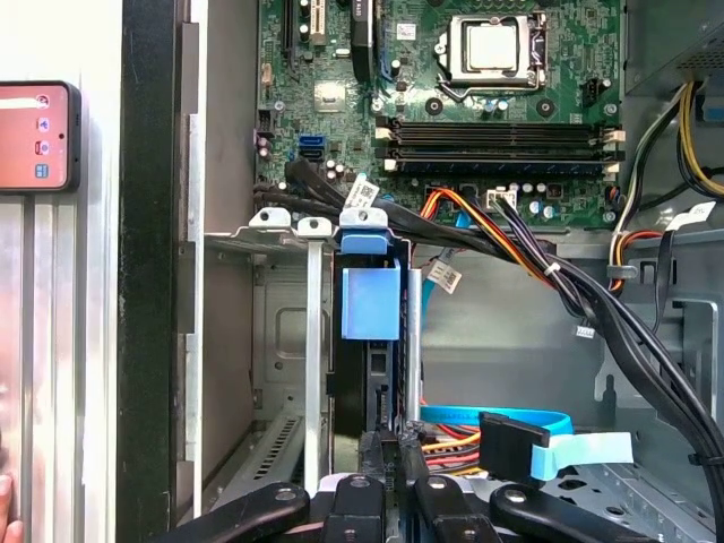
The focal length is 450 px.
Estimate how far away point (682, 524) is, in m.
0.196
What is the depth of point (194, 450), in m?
0.154
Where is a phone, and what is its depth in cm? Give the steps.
Pixel: (39, 110)
Edge pixels: (40, 82), (40, 190)
Size in the image = 190 − 82 = 108 px
Actual size ≈ 7.6 cm
Depth = focal length × actual size / size in the image = 450 × 7.6 / 108 = 31.7 cm
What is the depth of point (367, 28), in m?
0.234
